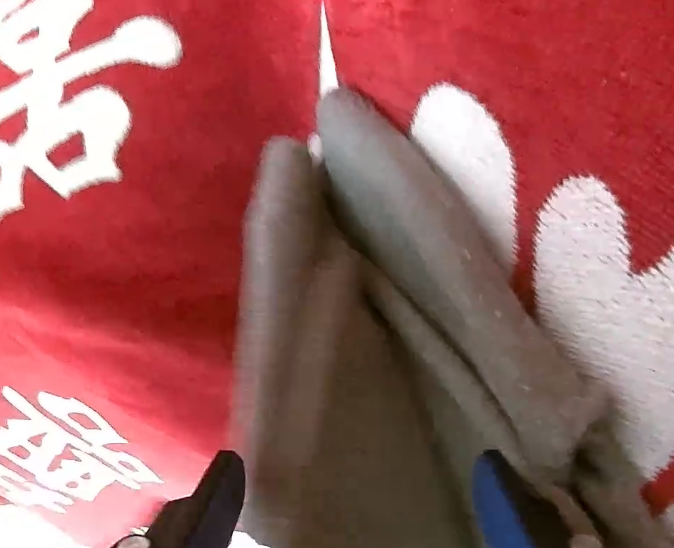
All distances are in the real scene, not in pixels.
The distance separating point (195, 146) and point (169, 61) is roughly 53 millimeters.
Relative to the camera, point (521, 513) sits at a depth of 76 millimeters.
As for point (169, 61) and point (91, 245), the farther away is point (91, 245).
